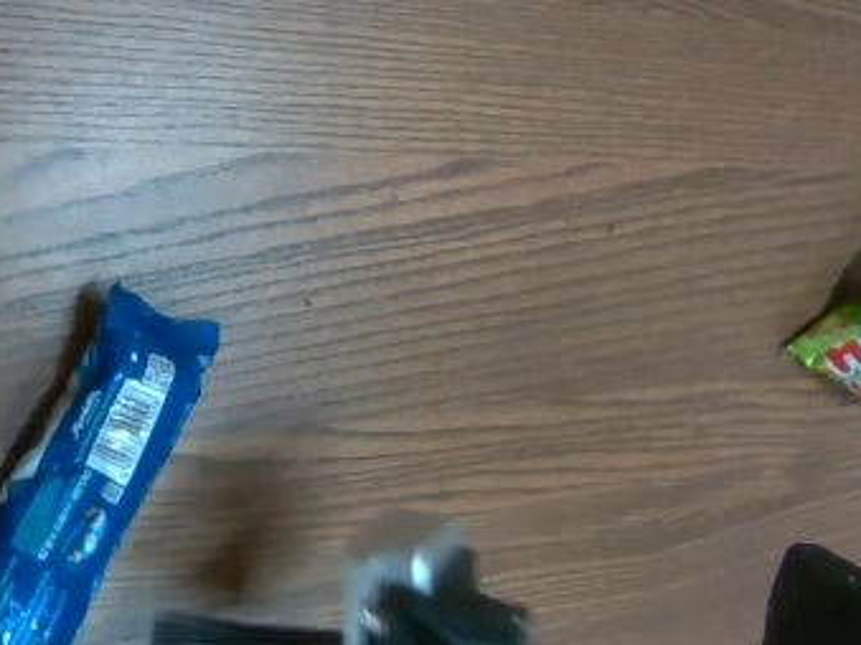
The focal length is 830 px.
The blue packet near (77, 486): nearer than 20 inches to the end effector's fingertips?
yes
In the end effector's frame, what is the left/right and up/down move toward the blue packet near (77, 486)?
left 3.4 inches, then down 4.6 inches
